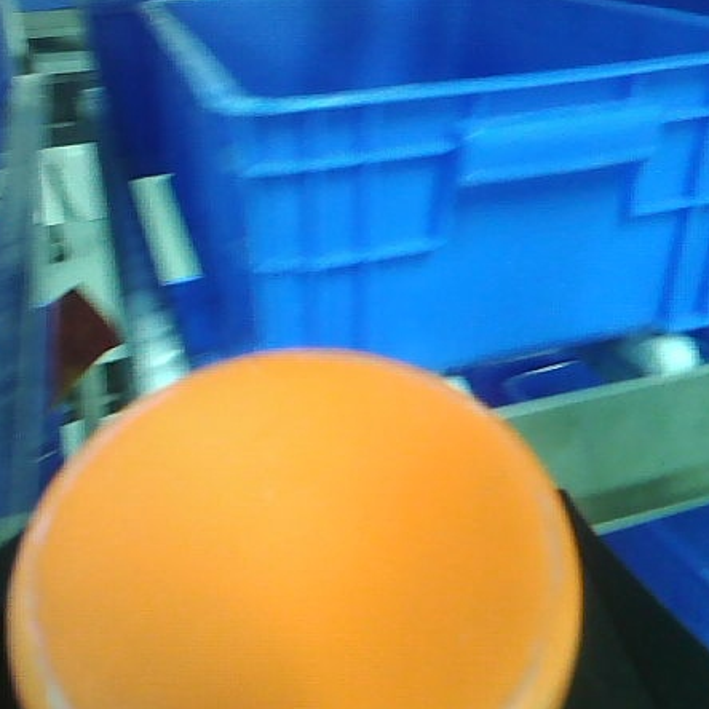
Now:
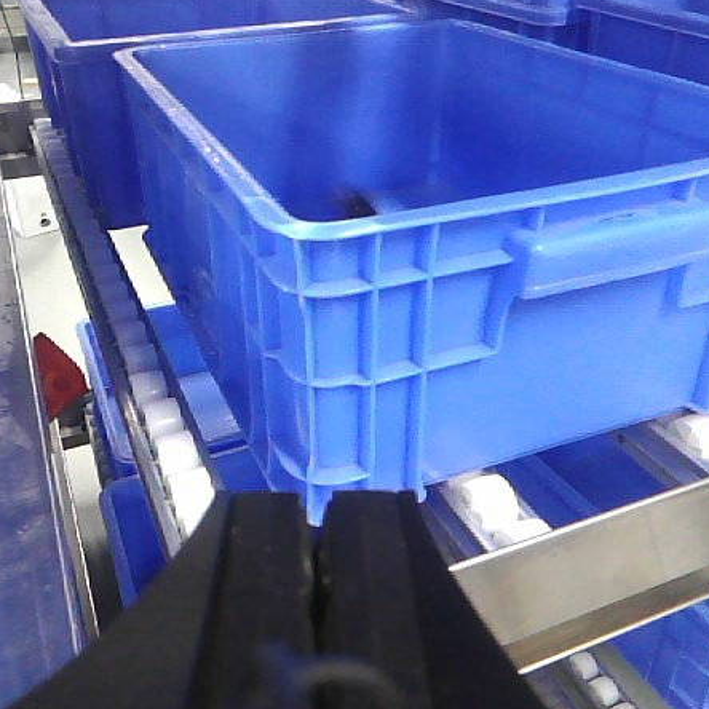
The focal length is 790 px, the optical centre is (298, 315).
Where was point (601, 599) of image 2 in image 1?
hidden
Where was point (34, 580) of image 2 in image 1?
[2, 432]
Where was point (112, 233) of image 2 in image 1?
[142, 181]
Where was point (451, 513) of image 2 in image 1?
hidden
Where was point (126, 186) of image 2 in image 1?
[152, 136]
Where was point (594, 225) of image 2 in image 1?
[534, 119]
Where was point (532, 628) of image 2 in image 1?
hidden
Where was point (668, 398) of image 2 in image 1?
[630, 312]
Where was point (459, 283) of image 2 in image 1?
[406, 173]
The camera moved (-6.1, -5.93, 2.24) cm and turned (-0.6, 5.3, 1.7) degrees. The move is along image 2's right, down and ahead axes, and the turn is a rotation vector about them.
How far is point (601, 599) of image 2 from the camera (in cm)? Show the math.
In image 1: hidden, so can't triangulate
Depth ≈ 40.5 cm
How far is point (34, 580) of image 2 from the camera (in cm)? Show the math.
In image 1: (2, 432)
Lens distortion: small
With the camera's turn undone = (2, 432) rotated by (0.6, -5.3, -1.7) degrees = (-80, 438)
Parallax in y = 438 - 580 = -142 px
Pixels from centre = 438 - 315 = 123 px
Depth = (focal length × move down - pixels from centre × move ahead) / parallax = (790 × (-5.93) - 123 × 2.24) / (-142) = (-4684.7 - 275.52) / (-142) = -4960.22 / (-142) = 34.9 cm
